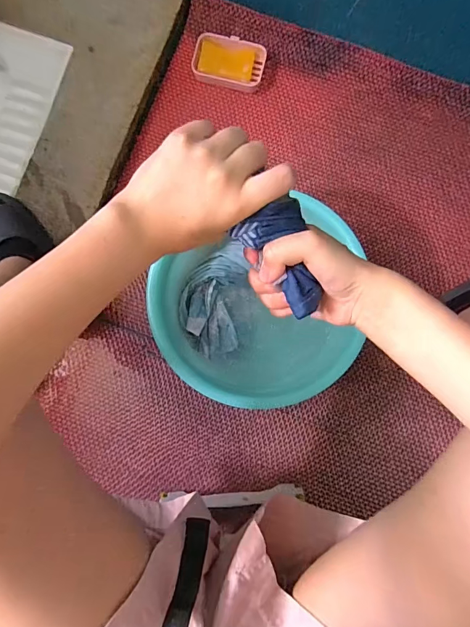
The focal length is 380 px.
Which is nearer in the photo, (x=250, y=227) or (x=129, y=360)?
(x=250, y=227)

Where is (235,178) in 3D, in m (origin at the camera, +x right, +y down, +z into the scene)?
(0.000, -0.088, 0.244)

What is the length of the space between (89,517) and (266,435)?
392 mm

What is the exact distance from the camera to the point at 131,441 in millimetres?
662

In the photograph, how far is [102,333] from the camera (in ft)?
2.22

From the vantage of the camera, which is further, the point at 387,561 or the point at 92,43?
the point at 92,43

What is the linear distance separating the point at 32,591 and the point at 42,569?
1.5 centimetres

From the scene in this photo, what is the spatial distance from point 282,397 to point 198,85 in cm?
59.6

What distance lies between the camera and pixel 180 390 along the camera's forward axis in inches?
26.23

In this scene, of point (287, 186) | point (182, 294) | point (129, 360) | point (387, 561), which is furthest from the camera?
point (129, 360)

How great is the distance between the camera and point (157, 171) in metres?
0.25

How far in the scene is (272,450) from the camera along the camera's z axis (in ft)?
2.16

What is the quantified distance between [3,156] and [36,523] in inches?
25.67

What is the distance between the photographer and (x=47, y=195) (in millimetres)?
664

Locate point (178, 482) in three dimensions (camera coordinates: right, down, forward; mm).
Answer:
(-98, 295, 653)

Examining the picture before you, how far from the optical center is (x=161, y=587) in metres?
0.35

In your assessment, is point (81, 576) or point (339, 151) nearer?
point (81, 576)

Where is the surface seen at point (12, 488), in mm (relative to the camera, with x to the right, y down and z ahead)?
(-153, 121, 259)

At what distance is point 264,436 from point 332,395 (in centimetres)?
13.9

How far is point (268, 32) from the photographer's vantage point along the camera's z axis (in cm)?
70.5

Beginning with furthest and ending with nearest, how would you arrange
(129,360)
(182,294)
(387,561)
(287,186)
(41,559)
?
(129,360)
(182,294)
(387,561)
(41,559)
(287,186)

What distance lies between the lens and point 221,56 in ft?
2.27

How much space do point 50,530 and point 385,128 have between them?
30.71 inches
